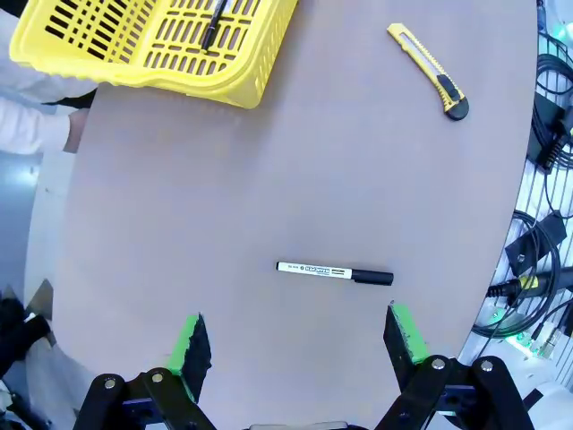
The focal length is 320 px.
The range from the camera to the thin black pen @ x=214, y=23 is 35.2 cm.
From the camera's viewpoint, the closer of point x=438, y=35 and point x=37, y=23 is point x=37, y=23.
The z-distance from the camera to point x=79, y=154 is 39.5 cm.
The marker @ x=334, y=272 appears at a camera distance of 37.0 cm.
